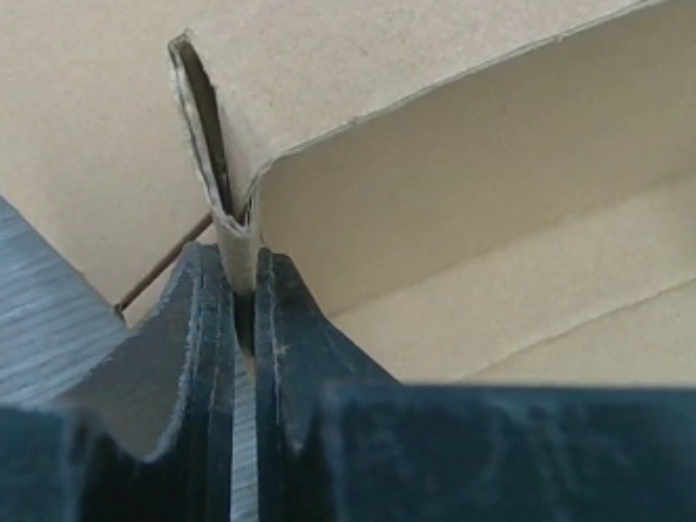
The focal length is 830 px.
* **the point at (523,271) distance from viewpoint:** 233 millimeters
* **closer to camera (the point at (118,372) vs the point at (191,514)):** the point at (191,514)
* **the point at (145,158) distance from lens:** 214 millimeters
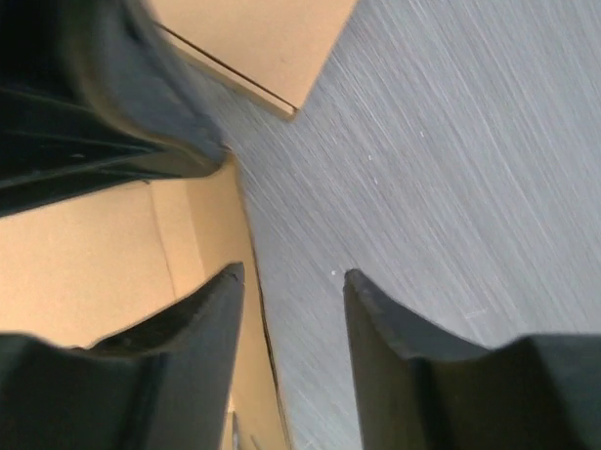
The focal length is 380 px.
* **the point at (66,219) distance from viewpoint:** 278 millimeters
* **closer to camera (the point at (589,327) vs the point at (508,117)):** the point at (508,117)
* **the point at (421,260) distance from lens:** 365 millimeters
